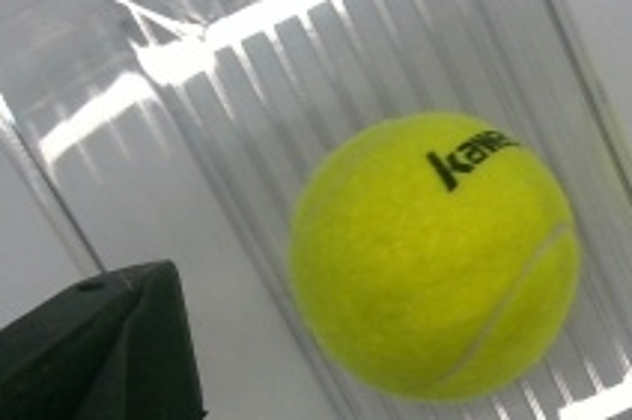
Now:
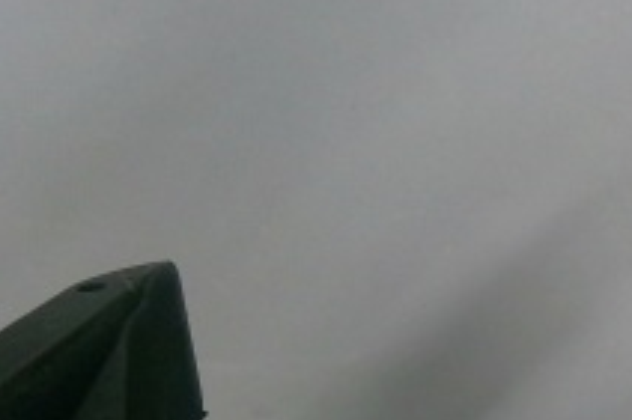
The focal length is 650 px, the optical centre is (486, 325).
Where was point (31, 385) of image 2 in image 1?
on the gripper
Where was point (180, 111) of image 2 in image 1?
out of view
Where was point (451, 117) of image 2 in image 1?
out of view
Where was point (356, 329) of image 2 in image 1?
out of view
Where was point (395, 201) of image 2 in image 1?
out of view
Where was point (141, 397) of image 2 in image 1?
on the gripper
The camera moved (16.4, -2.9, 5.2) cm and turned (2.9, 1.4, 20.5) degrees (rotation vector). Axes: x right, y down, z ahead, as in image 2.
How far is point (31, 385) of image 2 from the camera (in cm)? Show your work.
Match in image 1: it moves with the camera, so can't triangulate
Estimated depth ≈ 5.9 cm
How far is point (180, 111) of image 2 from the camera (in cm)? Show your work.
Match in image 1: out of view, so can't triangulate
Estimated depth ≈ 14.2 cm
